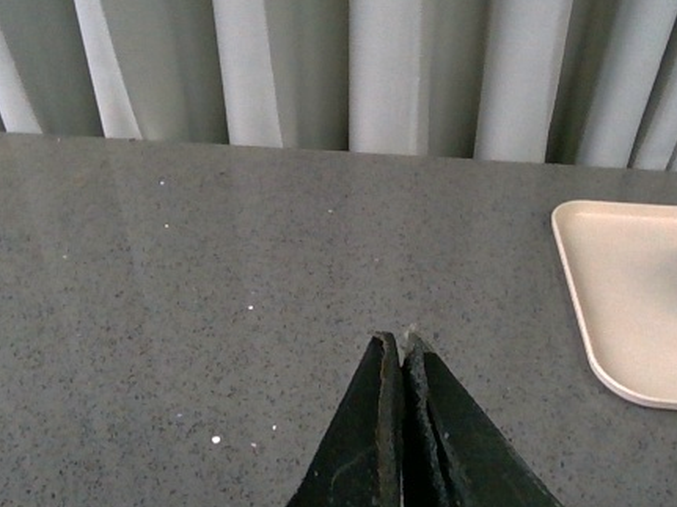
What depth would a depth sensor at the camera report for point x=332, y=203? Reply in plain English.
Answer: The camera sees point x=332, y=203 at a depth of 567 millimeters.
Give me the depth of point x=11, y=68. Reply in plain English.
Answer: The distance from the camera to point x=11, y=68 is 626 millimeters.
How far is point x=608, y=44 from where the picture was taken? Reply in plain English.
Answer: From the lens, point x=608, y=44 is about 568 millimeters away.
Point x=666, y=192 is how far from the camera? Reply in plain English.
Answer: The camera is separated from point x=666, y=192 by 586 millimeters.
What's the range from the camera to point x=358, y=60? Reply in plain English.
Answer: From the lens, point x=358, y=60 is about 596 millimeters away.
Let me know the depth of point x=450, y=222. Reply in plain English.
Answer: The camera sees point x=450, y=222 at a depth of 543 millimeters.
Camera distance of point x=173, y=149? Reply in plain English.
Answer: From the viewpoint of this photo, point x=173, y=149 is 654 millimeters away.
